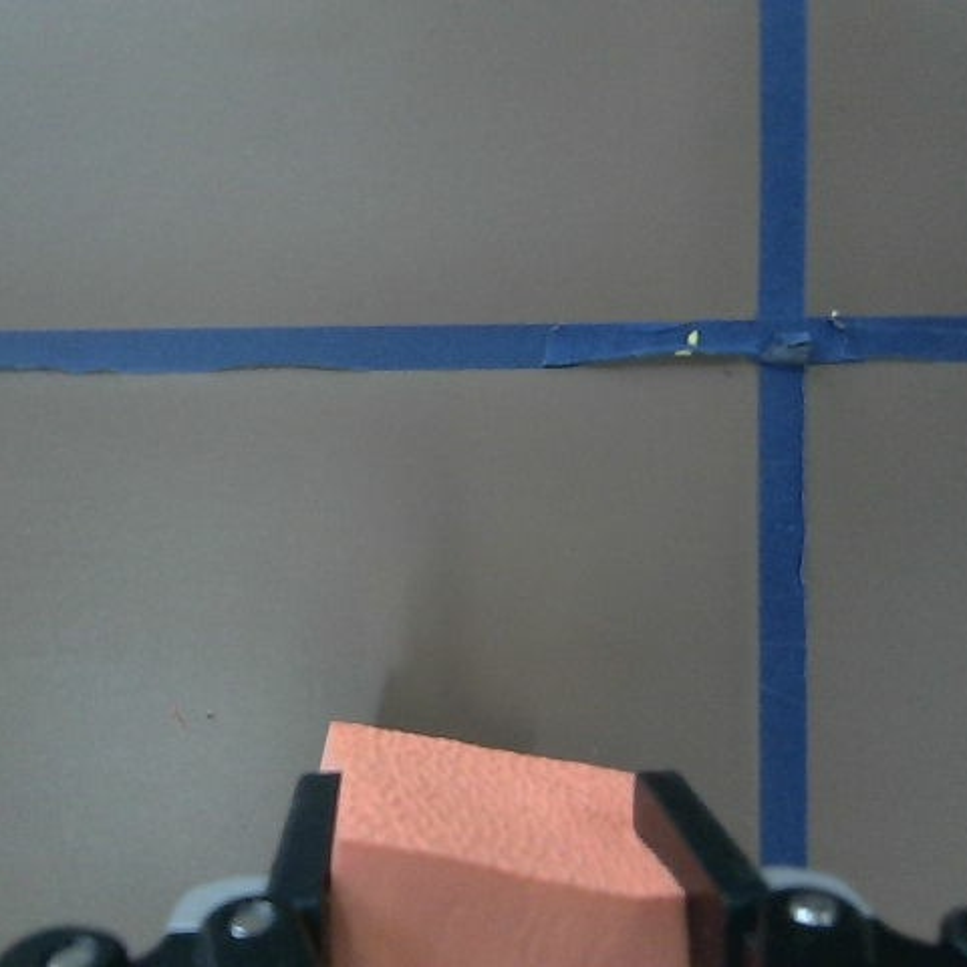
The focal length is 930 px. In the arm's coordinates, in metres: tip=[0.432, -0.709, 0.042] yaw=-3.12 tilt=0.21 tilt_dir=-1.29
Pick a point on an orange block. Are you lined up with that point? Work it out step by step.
Orange block: at (478, 857)
Going straight down, the gripper lands at: (491, 827)
Gap right in the image ≈ -0.003 m
Gap up in the image ≈ 0.001 m
Image right, in the arm's axes = (cos(yaw), sin(yaw)) = (cos(-3.12), sin(-3.12)) = (-1.000, -0.022)
Image up, in the arm's axes = (-sin(yaw), cos(yaw)) = (0.022, -1.000)
Move = gap right × image right + gap up × image up = -0.003 × (-1.000, -0.022) + 0.001 × (0.022, -1.000) = (0.003, -0.001) m
Target = tip + move = (0.432, -0.709) + (0.003, -0.001) = (0.435, -0.710) m
Distance to move = √(0.003² + (-0.001)²) = 0.003 m
Lined up (within 0.02 m)? 0.003 < 0.02, so yes
